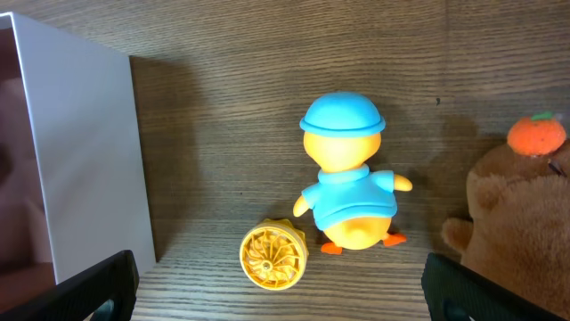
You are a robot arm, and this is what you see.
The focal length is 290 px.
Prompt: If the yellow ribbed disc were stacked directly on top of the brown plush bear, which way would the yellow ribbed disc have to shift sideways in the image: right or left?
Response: right

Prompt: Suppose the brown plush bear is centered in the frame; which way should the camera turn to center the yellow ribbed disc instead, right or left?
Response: left

